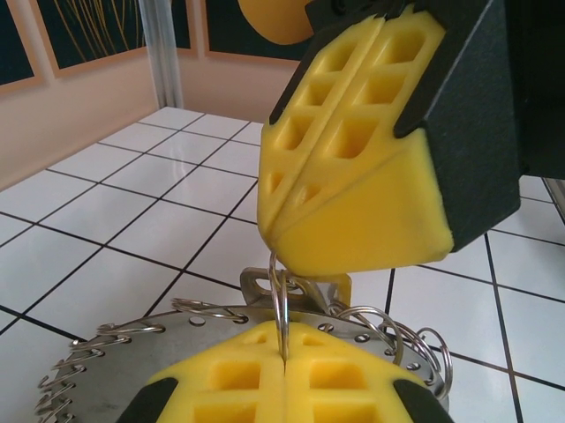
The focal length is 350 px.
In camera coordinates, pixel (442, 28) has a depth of 7.2cm.
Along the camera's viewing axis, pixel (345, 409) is 5.9cm out.
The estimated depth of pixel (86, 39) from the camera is 56.4cm.
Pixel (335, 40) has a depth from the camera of 9.8cm.
